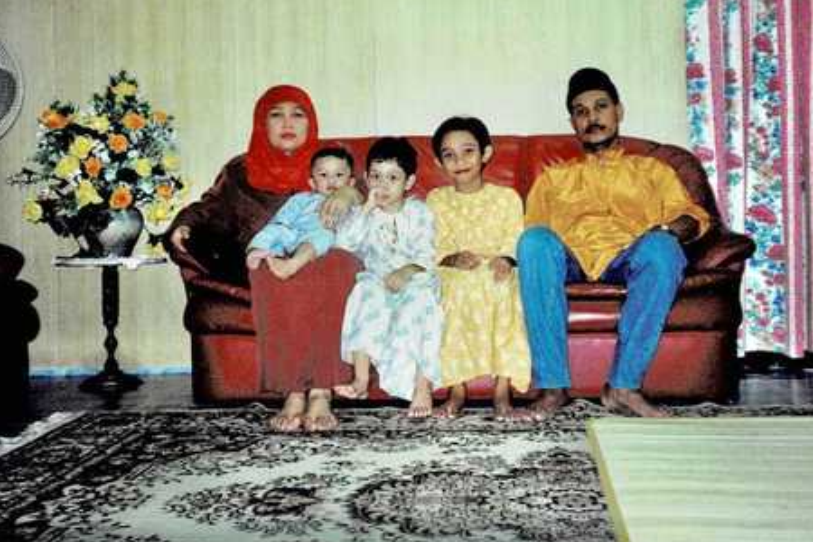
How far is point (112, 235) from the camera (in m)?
3.486
